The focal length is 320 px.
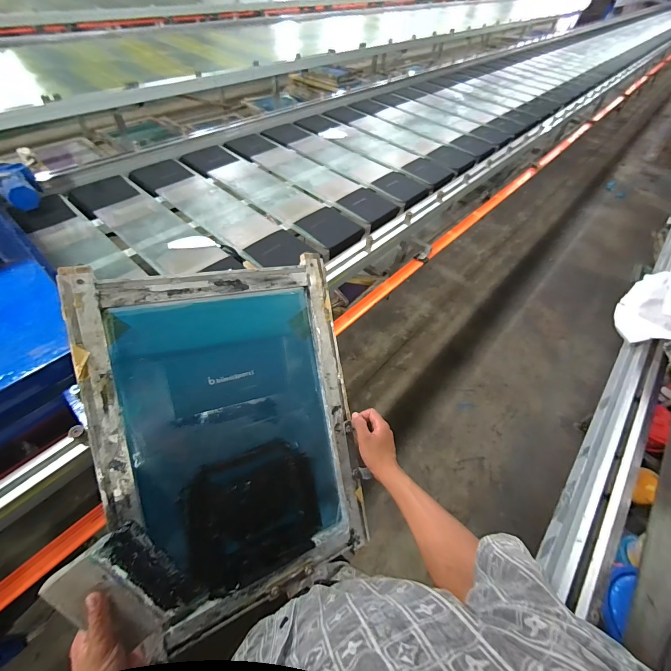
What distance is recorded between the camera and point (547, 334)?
1821 millimetres

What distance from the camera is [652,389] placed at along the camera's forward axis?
0.774m

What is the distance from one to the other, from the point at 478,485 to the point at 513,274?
1326 millimetres

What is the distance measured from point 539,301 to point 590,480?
154.6 centimetres

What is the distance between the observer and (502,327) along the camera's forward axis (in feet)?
5.893

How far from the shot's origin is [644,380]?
0.796m

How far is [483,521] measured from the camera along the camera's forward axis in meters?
1.224

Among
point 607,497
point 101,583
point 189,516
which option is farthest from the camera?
point 607,497

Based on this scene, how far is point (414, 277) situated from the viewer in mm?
1969

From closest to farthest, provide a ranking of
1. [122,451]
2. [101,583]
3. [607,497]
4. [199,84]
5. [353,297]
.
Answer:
[101,583], [122,451], [607,497], [353,297], [199,84]

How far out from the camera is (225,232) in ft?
3.581

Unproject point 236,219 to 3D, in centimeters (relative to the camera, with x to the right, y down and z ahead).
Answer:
(-34.9, -41.3, 114.0)

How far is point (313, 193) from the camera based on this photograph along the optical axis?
4.214 feet

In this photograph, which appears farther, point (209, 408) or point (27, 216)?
point (27, 216)

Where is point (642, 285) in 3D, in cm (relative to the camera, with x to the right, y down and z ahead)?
(101.2, -16.6, 104.2)

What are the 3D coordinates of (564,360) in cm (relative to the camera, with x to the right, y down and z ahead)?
(123.7, 13.4, 172.1)

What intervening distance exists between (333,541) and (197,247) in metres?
0.891

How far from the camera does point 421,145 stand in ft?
5.276

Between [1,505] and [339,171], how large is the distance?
4.615 ft

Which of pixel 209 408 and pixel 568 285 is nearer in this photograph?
pixel 209 408

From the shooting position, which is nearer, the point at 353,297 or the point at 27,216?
the point at 27,216

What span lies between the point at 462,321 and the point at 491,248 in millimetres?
819

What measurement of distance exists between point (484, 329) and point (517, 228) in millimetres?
1077
